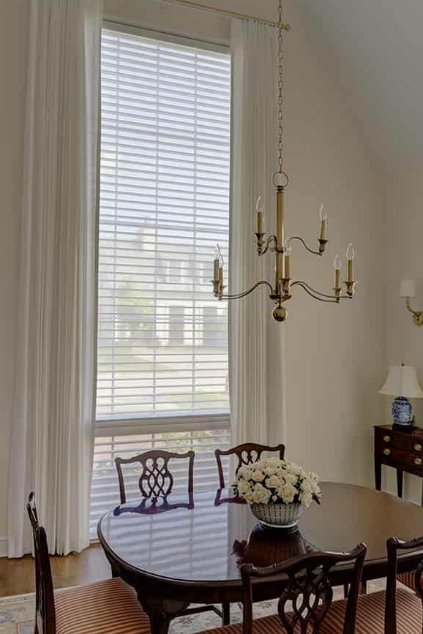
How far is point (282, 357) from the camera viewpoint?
4.79m

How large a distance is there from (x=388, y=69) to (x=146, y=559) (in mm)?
4177

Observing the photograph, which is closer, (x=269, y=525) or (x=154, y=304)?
(x=269, y=525)

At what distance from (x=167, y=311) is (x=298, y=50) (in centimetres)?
258

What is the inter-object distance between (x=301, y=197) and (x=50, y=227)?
2218 millimetres

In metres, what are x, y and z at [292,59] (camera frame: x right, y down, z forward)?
(0.70, -2.24, 5.04)

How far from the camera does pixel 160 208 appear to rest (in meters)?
4.57

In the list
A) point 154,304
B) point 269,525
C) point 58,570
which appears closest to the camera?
point 269,525

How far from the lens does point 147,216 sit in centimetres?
452

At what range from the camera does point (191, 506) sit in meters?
2.96

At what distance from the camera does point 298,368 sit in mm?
5057

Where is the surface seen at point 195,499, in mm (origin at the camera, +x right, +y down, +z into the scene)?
(-86, 946, 3087)

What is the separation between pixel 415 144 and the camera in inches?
196

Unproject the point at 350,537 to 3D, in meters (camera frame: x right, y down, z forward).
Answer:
(0.57, 0.90, 2.47)

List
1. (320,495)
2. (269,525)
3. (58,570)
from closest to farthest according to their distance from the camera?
(269,525) < (320,495) < (58,570)

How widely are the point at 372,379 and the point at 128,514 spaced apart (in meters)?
3.19

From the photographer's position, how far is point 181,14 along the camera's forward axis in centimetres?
457

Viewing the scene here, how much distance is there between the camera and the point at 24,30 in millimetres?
4073

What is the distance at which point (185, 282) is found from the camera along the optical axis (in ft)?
15.3

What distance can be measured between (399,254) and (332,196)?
796 millimetres

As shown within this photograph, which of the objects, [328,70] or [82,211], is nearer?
[82,211]

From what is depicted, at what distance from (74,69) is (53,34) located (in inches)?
11.0

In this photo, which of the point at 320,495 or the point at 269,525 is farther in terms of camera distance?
the point at 320,495
